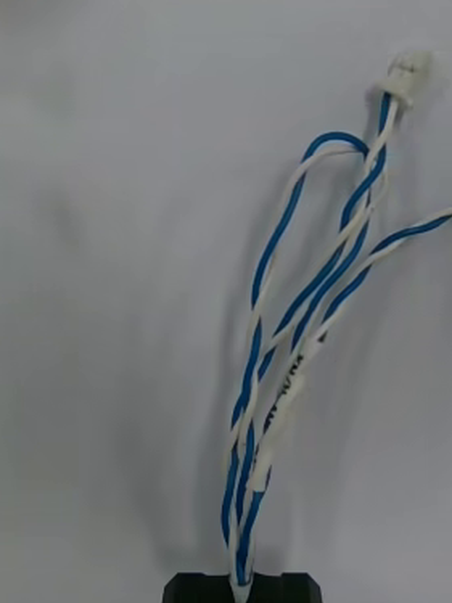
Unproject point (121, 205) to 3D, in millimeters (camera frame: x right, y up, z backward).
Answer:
(-16, 15, -97)

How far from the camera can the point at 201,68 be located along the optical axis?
92 millimetres

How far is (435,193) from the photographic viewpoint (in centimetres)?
9.8

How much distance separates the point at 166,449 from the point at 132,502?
1.2 cm

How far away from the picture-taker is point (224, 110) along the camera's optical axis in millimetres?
94

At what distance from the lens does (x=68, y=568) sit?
0.113 metres

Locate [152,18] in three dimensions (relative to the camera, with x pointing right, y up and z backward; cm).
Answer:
(-1.1, 4.1, -9.0)

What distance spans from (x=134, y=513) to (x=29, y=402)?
2.6 centimetres

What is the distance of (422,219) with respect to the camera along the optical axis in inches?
3.88

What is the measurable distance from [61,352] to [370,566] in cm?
6.7

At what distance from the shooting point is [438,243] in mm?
100

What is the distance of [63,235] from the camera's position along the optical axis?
0.322ft

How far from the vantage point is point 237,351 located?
104mm

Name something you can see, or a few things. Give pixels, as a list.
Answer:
- cable (296, 333)

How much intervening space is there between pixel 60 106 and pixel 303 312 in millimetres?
49
